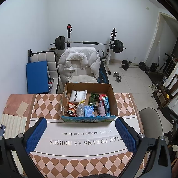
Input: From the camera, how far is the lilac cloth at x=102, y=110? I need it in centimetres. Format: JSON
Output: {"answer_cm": 53.7}
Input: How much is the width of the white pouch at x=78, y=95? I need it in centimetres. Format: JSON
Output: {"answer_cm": 11.0}
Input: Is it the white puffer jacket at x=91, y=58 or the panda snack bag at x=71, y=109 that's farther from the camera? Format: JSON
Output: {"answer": "white puffer jacket"}
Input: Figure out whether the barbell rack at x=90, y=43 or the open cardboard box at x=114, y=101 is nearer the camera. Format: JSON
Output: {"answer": "open cardboard box"}
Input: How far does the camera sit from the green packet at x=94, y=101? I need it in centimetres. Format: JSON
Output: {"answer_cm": 57.6}
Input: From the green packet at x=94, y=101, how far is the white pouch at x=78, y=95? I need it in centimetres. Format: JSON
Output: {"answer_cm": 12.1}
